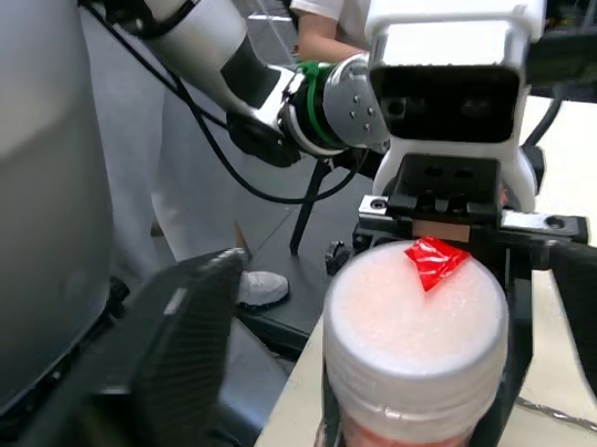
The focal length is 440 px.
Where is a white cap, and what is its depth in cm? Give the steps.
Location: (414, 356)
Edge pixels: (323, 342), (506, 342)
Apparent span = 506 - 323 = 183 px
True span ≈ 3.5 cm
Depth = focal length × true span / apparent span = 440 × 3.5 / 183 = 8.4 cm
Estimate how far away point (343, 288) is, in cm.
9.0
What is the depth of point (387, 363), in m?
0.076
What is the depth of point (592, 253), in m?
0.085
